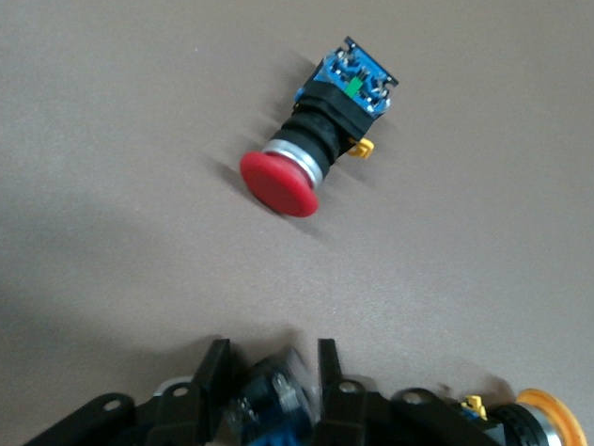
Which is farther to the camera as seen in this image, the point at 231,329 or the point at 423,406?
the point at 231,329

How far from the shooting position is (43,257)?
5.75 inches

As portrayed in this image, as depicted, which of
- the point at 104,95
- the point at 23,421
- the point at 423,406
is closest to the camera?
the point at 423,406

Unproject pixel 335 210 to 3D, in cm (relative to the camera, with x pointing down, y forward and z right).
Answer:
(-0.6, 18.5, 1.9)

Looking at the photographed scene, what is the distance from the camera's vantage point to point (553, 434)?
169mm

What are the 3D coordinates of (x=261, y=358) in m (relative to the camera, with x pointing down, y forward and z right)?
(0.062, 0.166, -0.016)

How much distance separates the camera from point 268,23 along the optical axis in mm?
187

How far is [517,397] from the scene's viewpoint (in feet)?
0.661

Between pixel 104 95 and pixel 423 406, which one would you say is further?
pixel 104 95

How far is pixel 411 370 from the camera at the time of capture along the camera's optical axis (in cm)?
18.6

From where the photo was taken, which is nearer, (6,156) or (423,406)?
(423,406)

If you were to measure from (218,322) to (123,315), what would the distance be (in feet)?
0.130

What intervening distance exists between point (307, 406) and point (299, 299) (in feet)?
0.170

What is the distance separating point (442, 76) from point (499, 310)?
14.0 centimetres

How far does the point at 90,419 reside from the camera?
0.330ft

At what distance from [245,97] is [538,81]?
0.194 meters

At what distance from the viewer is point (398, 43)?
0.684 ft

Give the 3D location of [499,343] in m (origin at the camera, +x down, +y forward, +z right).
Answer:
(0.068, 0.203, 0.115)

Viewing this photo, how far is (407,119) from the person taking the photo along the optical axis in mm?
204

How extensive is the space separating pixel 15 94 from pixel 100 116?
1.28 inches

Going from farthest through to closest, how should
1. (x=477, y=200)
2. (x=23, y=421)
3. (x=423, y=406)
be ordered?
(x=477, y=200) → (x=23, y=421) → (x=423, y=406)

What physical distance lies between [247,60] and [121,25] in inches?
2.30

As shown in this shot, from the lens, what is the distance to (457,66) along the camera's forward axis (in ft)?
0.717
